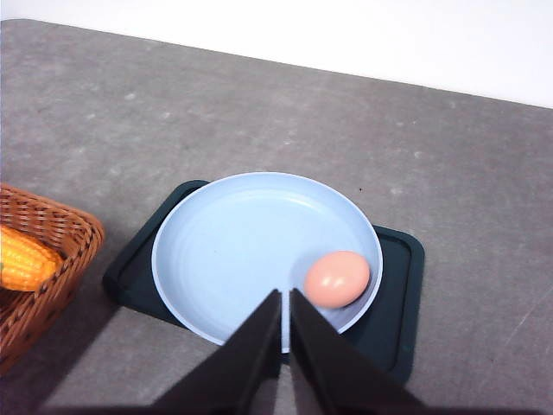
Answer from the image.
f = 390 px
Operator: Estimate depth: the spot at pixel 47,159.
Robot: Around 18.6 in
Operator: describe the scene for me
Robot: A light blue plate sits on a black tray, with a smooth pinkish-orange egg-shaped object near its right side. At the left edge is part of a brown woven basket holding something yellow that looks like corn. The dark gripper is blurry at the bottom of the view.
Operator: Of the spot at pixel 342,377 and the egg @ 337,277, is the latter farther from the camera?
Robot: Yes
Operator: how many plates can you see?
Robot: There is one plate.
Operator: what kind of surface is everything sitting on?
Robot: A mottled grey-brown tabletop or counter
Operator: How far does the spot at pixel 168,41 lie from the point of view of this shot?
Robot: Around 29.1 in
